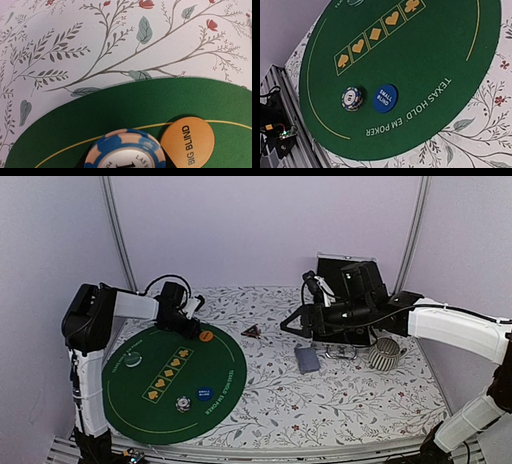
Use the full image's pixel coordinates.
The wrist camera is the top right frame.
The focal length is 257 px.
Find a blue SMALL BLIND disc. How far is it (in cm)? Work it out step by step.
Location: (385, 97)
Edges: (385, 84), (385, 112)
Size in the image = 112 - 84 = 28 px
Physical size: about 4.6 cm
Distance from the camera = focal length * physical size / size in the image = 257 * 4.6 / 28 = 42.2 cm
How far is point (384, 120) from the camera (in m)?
0.396
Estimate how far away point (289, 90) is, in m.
0.600
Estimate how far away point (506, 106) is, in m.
0.305
